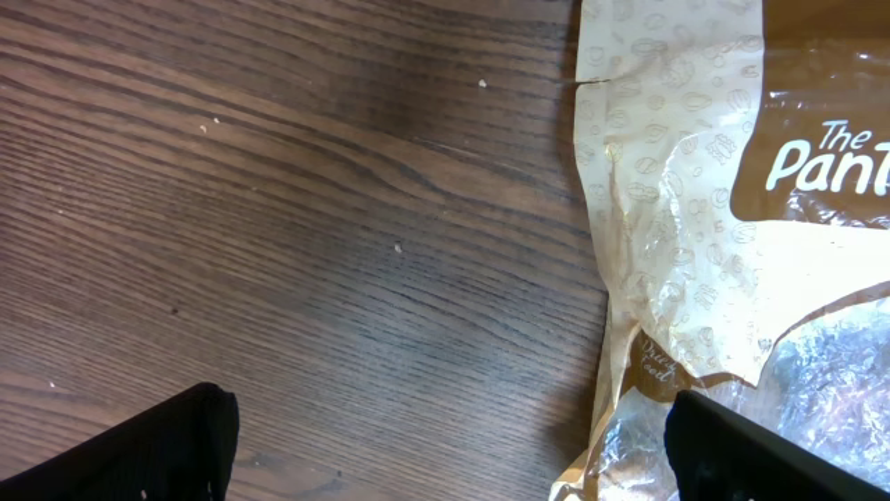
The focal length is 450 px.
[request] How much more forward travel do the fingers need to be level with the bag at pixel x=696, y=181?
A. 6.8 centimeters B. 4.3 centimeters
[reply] B.
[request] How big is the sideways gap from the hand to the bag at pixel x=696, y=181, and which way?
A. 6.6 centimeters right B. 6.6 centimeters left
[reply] A.
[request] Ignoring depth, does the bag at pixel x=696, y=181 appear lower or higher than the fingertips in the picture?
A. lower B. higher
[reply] B.
